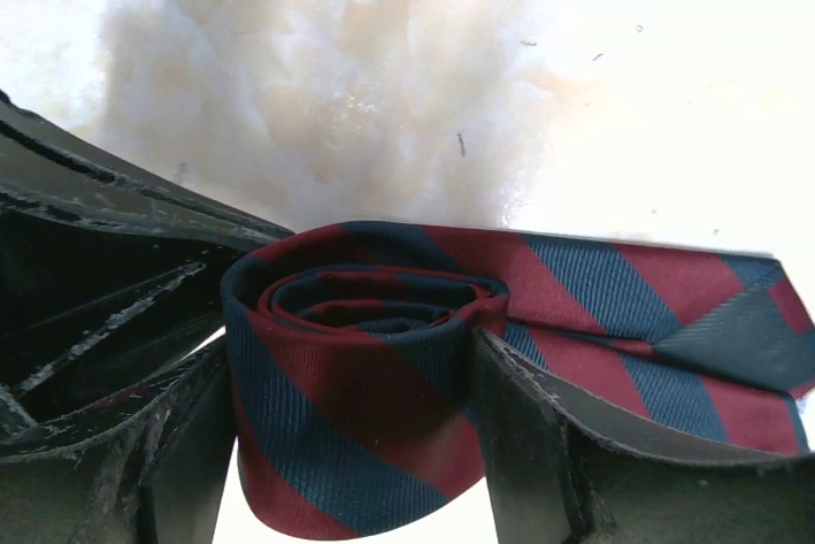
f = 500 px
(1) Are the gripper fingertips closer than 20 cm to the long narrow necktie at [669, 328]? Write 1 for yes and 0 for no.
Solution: 1
